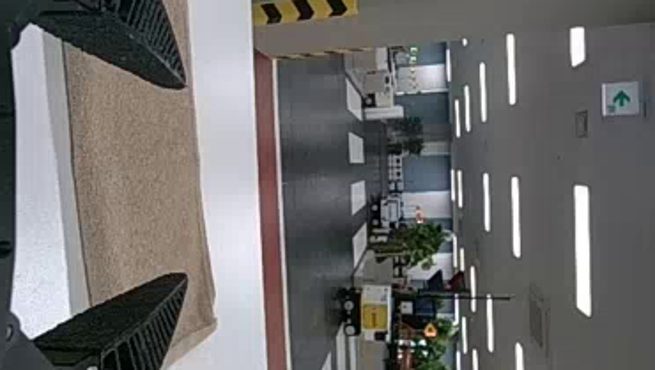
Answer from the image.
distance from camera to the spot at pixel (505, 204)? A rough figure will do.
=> 6.7 metres.
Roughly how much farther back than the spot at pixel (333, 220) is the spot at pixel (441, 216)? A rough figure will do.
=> 5.5 metres.
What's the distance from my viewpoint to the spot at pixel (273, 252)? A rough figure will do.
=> 3.1 metres.
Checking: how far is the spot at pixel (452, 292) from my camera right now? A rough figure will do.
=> 6.4 metres.
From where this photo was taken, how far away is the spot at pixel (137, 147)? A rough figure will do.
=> 0.4 metres.
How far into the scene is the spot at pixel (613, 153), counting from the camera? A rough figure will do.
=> 3.0 metres.
